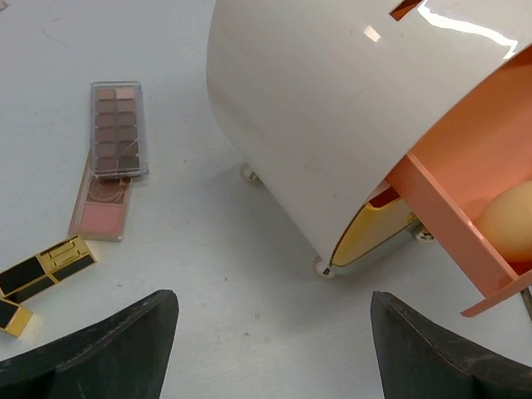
> How far is the brown palette @ (118,145) from me, looking through this camera in mm? No need to be exact.
About 404 mm
> Would a 60 mm slot accommodate the gold-and-black bar @ (50,266) widthwise? Reply YES or NO.
YES
> Quick check: width of the brown palette @ (118,145) in mm? No need to be exact.
About 49 mm
